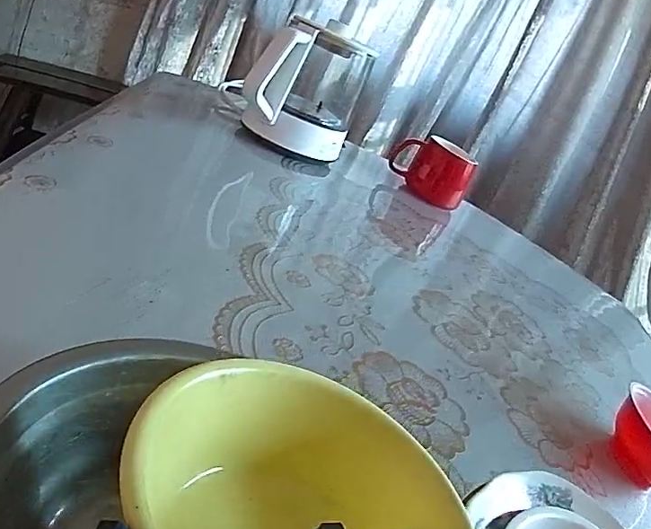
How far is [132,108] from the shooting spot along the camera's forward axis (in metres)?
0.612

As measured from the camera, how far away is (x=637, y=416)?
431mm

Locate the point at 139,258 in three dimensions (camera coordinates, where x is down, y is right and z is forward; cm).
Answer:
(-0.6, -12.2, 35.3)

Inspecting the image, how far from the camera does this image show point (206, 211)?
17.93 inches

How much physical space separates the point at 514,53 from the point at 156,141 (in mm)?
1585

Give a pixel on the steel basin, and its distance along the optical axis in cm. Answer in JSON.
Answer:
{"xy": [45, 473], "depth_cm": 16.2}

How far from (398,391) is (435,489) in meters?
0.182

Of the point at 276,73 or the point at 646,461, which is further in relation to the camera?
the point at 276,73

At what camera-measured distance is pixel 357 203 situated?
643mm

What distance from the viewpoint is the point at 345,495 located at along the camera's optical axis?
18.9 centimetres

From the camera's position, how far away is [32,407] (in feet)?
0.527

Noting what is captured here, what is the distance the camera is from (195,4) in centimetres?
173.4

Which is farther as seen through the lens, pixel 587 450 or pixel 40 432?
pixel 587 450

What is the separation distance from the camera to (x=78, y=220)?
36.1 centimetres

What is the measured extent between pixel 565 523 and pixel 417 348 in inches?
7.28

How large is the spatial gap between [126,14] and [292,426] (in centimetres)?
201.3

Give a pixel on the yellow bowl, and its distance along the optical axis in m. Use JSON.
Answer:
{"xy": [287, 518], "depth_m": 0.176}

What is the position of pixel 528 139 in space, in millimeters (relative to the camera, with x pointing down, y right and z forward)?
(-473, 735, 1870)

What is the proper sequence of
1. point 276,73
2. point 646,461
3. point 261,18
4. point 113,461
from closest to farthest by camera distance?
point 113,461, point 646,461, point 276,73, point 261,18
